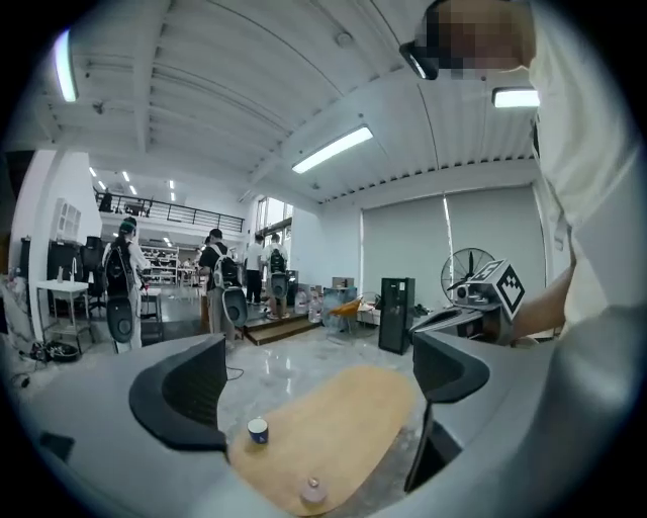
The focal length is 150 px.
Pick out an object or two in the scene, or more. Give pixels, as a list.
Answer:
- small container (311,492)
- cup (257,430)

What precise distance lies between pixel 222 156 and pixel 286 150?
3.859 feet

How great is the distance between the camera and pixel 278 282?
8.889 feet

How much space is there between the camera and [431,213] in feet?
8.249

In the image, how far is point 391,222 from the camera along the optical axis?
3.032 meters

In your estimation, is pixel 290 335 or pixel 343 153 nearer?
pixel 343 153

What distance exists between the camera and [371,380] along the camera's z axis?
791mm

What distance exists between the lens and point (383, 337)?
6.564 feet

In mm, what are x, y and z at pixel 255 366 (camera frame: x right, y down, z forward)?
(-838, 1311, 1473)

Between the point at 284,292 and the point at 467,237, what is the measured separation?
3445 millimetres

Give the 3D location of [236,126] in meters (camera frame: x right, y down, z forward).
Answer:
(-1.181, -1.702, 1.459)

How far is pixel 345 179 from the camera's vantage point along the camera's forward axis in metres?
2.866

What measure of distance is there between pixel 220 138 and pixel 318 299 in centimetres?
332.6

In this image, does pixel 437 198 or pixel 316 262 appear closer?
pixel 437 198

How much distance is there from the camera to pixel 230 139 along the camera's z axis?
1.650 m

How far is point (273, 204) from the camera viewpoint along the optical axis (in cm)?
615.9

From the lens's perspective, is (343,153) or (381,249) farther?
(381,249)

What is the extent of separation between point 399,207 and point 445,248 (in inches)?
48.07
